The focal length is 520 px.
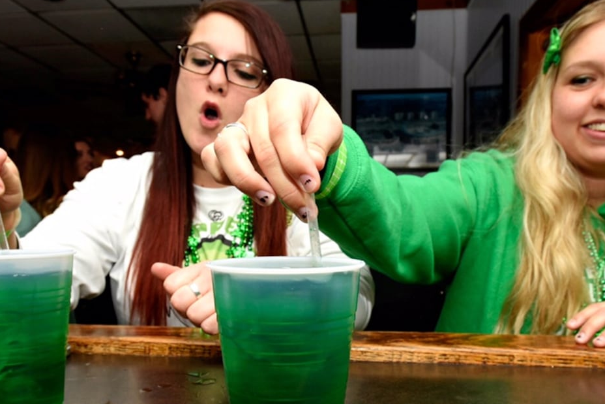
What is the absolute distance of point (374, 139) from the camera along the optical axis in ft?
15.2

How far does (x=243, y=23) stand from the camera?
1.40 m

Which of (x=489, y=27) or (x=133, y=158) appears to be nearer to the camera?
(x=133, y=158)

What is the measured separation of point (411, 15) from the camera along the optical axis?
167 inches

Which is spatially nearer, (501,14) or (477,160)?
(477,160)

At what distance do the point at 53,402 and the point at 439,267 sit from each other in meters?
0.85

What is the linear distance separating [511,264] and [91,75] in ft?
22.2

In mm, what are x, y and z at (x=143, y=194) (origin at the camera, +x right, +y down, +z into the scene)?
(-407, -14, 1402)

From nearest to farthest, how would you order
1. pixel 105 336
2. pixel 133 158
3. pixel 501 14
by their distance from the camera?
pixel 105 336, pixel 133 158, pixel 501 14

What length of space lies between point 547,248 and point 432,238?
0.86ft

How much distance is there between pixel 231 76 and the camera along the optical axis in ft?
4.58

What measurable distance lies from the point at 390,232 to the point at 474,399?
38cm

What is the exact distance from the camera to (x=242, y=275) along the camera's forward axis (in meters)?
0.36

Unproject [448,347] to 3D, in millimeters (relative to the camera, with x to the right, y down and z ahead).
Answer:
(212, 210, 725)

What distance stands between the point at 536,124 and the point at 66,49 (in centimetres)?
578

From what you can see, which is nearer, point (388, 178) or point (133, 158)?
point (388, 178)

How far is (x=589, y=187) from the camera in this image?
1231 millimetres

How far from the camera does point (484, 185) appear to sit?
3.90ft

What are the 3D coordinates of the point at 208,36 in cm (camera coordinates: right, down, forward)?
(-24, -42, 141)

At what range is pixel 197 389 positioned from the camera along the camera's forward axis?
619 millimetres

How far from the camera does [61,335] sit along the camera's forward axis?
0.56 m

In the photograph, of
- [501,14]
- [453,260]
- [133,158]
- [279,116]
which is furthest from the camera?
[501,14]

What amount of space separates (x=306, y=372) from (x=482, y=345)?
45 centimetres
